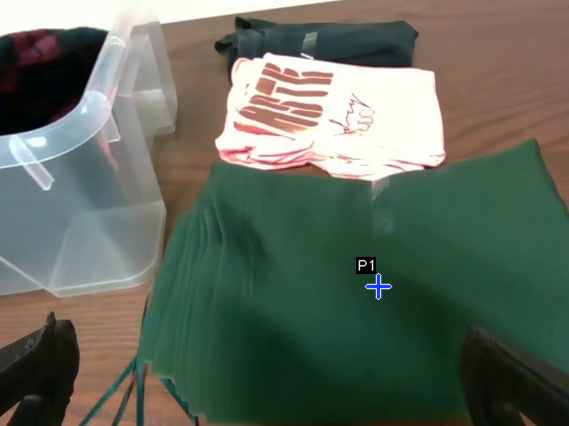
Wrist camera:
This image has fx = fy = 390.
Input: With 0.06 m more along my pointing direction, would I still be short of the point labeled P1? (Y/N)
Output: Y
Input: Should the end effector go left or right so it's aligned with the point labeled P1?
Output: right
